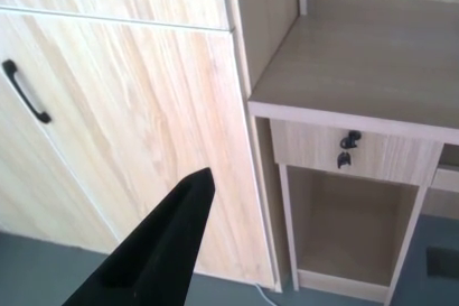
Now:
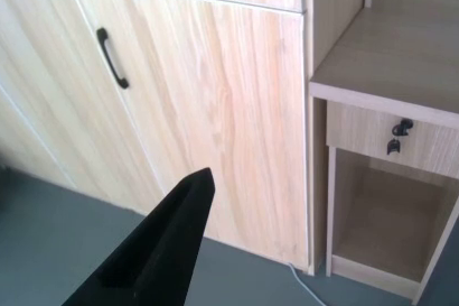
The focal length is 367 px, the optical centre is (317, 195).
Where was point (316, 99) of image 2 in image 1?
[258, 118]
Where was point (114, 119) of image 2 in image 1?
[41, 155]
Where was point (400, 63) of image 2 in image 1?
[341, 72]
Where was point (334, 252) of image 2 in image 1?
[299, 267]
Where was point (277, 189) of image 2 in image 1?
[230, 212]
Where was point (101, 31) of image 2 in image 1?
[8, 64]
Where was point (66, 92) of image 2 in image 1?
out of view
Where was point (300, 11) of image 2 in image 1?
[228, 29]
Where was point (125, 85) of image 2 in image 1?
[47, 119]
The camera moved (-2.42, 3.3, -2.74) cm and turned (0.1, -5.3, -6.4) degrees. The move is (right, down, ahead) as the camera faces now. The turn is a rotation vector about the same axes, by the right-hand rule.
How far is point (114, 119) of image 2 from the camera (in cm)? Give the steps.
Same point in image 1: (41, 155)
Lens distortion: small
Without the rotation = (41, 155) rotated by (-0.1, 5.3, 6.4) degrees = (96, 131)
Shift in x = 96 - 114 = -18 px
Pixels from centre = 96 - 317 = -221 px
Depth = (focal length · move right - pixels from centre · move ahead) / shift = (367 · (-2.42) - (-221) · (-2.74)) / (-18) = (-888.14 - 605.54) / (-18) = -1493.68 / (-18) = 83.0 cm
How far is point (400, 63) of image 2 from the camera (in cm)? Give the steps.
Same point in image 1: (341, 72)
Lens distortion: small
Without the rotation = (341, 72) rotated by (-0.1, 5.3, 6.4) degrees = (389, 77)
Shift in y = 77 - 63 = 14 px
Pixels from centre = 77 - 195 = -118 px
Depth = (focal length · move down - pixels from centre · move ahead) / shift = (367 · 3.3 - (-118) · (-2.74)) / 14 = (1211.1 - 323.32) / 14 = 887.78 / 14 = 63.4 cm
